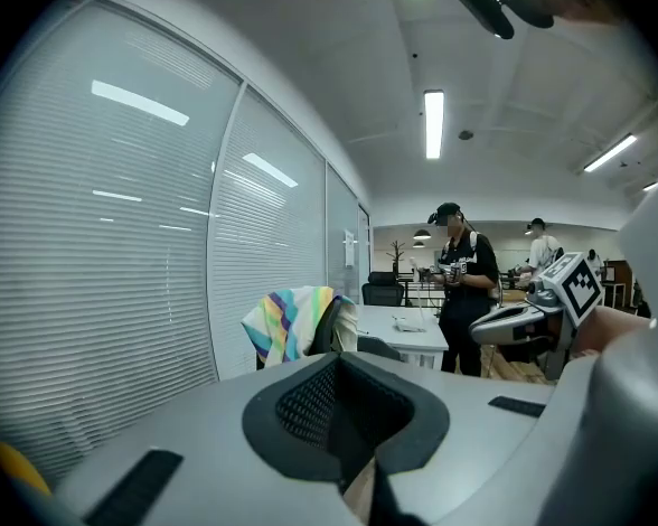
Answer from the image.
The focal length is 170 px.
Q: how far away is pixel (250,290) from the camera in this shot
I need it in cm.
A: Around 84.0 centimetres.
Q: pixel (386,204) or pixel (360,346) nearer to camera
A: Pixel (360,346), it seems.
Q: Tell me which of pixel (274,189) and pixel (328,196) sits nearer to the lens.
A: Looks like pixel (274,189).
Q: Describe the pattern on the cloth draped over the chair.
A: It has multicoloured stripes on a white background.
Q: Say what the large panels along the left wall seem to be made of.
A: Glass, with blinds behind it
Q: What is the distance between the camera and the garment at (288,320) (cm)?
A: 38.3 centimetres or so.
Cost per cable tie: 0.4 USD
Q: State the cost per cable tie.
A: 0.4 USD
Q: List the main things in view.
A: A dark open container on a pale table, a cloth-draped chair, another table, an office chair, people, glass panels with blinds and ceiling lights are in view.
